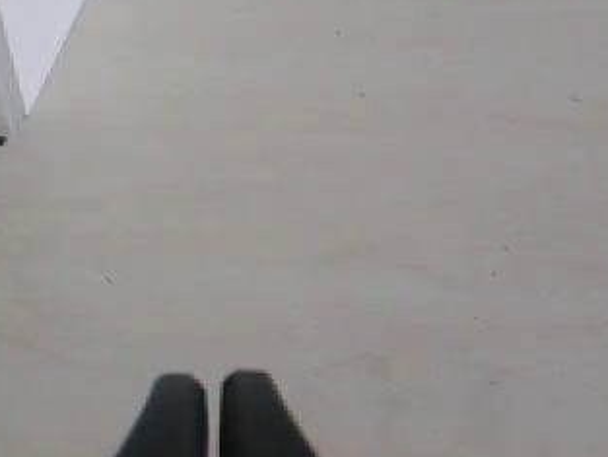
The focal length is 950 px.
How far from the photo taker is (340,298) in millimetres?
384

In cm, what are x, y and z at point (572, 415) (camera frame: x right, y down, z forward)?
(8.9, 6.2, 33.5)

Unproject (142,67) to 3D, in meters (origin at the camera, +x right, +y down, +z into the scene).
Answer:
(-0.092, -0.092, 0.539)

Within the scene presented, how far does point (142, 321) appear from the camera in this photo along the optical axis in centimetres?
37.9

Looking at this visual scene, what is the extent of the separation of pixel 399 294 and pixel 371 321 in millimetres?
18

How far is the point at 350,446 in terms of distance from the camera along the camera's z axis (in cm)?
32.9

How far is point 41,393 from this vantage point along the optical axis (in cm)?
35.3

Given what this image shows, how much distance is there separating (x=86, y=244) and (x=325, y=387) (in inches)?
5.28

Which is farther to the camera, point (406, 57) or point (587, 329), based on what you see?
point (406, 57)

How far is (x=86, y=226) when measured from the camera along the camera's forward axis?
42.7 centimetres

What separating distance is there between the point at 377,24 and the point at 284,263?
21.3cm

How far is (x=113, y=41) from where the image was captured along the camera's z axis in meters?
0.563

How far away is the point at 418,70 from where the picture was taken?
0.516 meters

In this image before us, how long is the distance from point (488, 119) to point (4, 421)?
269mm

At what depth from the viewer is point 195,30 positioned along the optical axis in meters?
0.570

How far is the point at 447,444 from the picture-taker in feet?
1.076

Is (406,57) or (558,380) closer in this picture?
(558,380)

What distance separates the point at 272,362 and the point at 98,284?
0.088m

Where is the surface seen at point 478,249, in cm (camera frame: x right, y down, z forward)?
(7.1, 0.9, 40.3)

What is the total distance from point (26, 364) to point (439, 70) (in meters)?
0.271
